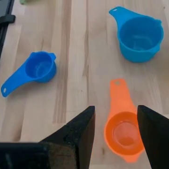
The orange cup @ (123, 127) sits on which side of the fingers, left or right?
Right.
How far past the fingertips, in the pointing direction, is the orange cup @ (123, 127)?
0.130m.
